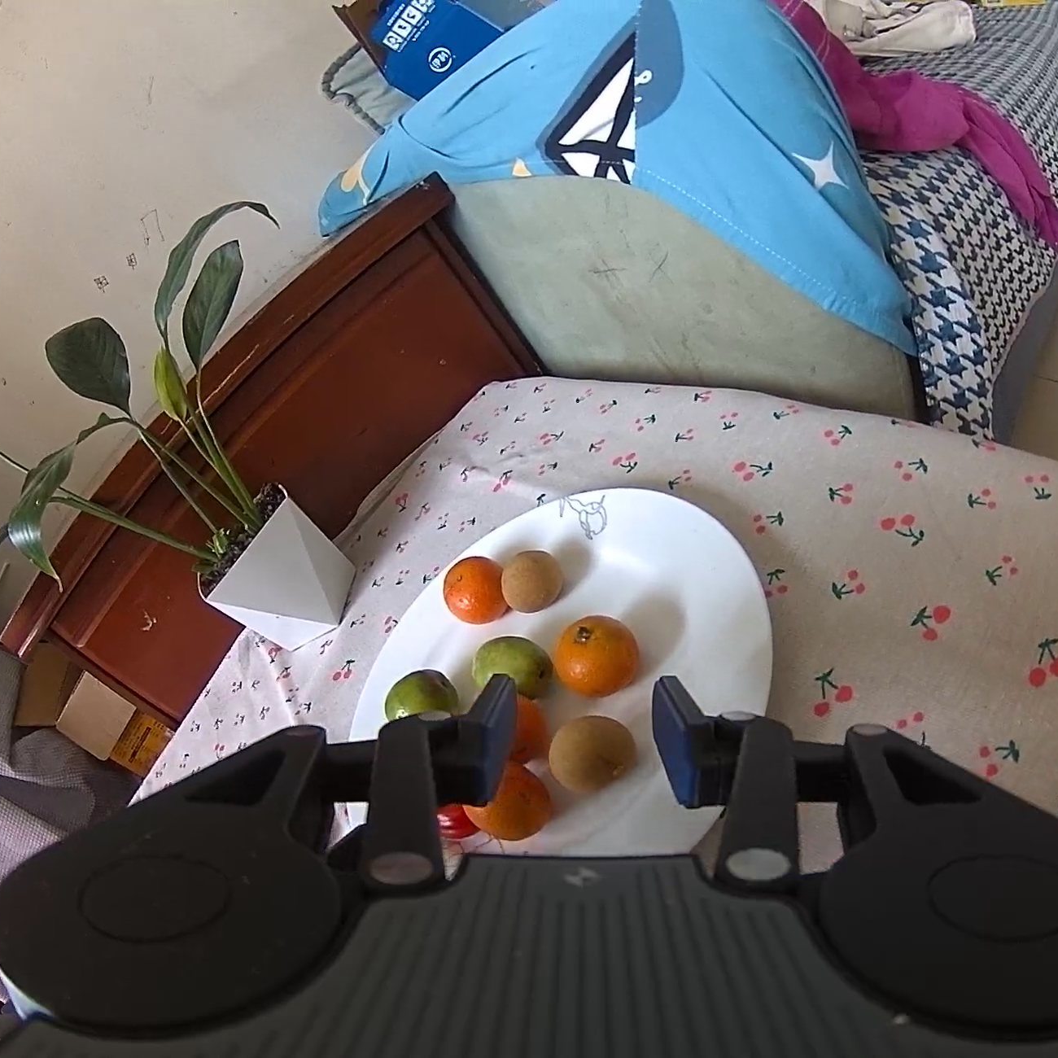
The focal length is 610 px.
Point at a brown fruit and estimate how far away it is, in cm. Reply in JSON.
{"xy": [592, 754], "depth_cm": 19.2}
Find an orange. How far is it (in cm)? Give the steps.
Location: (596, 656)
Endpoints: (554, 660), (639, 652)
Span in the image = sqrt((639 - 554)**2 + (660 - 652)**2) = 85 px
True span ~ 3.2 cm
Depth = focal length * true span / span in the image = 610 * 3.2 / 85 = 23.0 cm
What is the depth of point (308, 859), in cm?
5.4
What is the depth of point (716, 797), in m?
0.094
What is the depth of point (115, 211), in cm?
52.0
